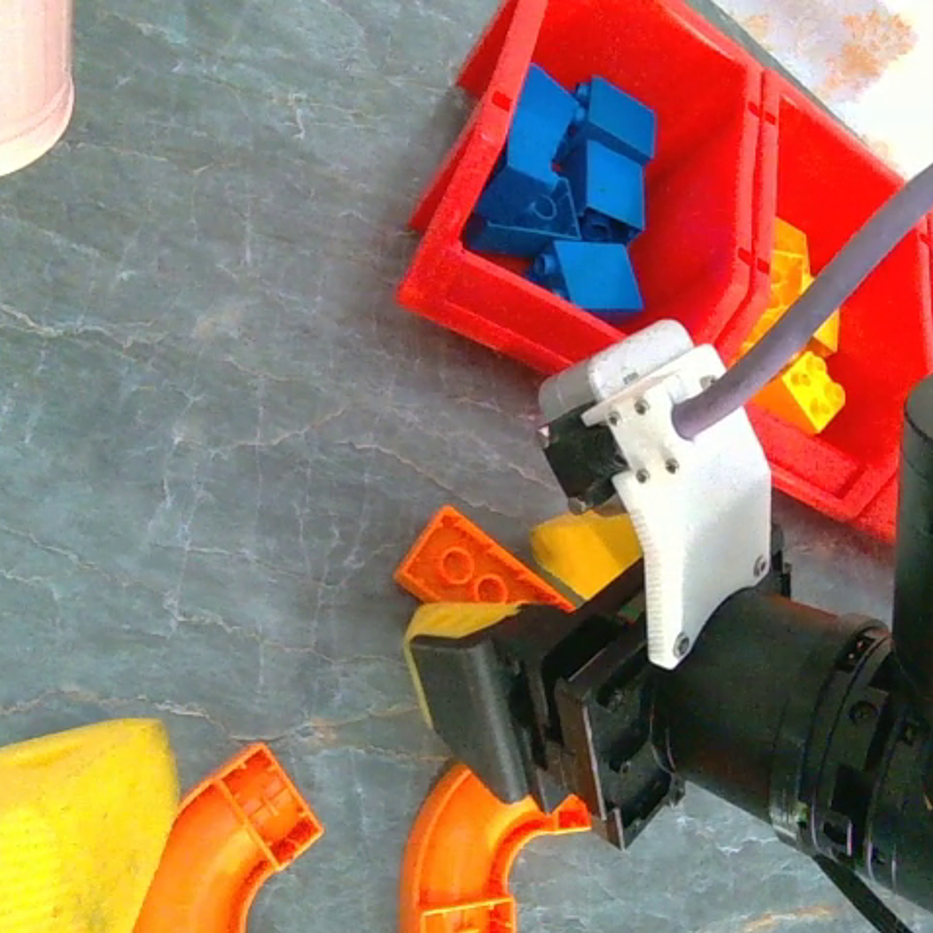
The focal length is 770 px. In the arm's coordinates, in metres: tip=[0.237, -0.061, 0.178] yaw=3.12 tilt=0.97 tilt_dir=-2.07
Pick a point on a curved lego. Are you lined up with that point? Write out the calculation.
Curved lego: pixel (469, 838)
Where the gripper would land if lowered straight down: (249, 761)
Error right in the image: about 0.072 m
Error up in the image: about -0.023 m
Image right, in the arm's axes = (cos(yaw), sin(yaw)) = (cos(3.12), sin(3.12)) = (-1.000, 0.022)
Image up, in the arm's axes = (-sin(yaw), cos(yaw)) = (-0.022, -1.000)
Move = error right * image right + error up * image up = 0.072 * (-1.000, 0.022) + (-0.023) * (-0.022, -1.000) = (-0.071, 0.025) m
New position = tip + move = (0.237, -0.061) + (-0.071, 0.025) = (0.166, -0.036) m
Length of the move = sqrt((-0.071)^2 + 0.025^2) = 0.075 m
Lined up (within 0.02 m)? 0.075 >= 0.02, so no
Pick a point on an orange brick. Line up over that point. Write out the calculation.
Orange brick: pixel (455, 565)
Where the gripper would land if lowered straight down: (249, 761)
Error right in the image: about 0.063 m
Error up in the image: about 0.064 m
Image right, in the arm's axes = (cos(yaw), sin(yaw)) = (cos(3.12), sin(3.12)) = (-1.000, 0.022)
Image up, in the arm's axes = (-sin(yaw), cos(yaw)) = (-0.022, -1.000)
Move = error right * image right + error up * image up = 0.063 * (-1.000, 0.022) + 0.064 * (-0.022, -1.000) = (-0.064, -0.063) m
New position = tip + move = (0.237, -0.061) + (-0.064, -0.063) = (0.173, -0.124) m
Length of the move = sqrt((-0.064)^2 + (-0.063)^2) = 0.090 m
Lined up before moving (within 0.02 m)? 0.090 >= 0.02, so no
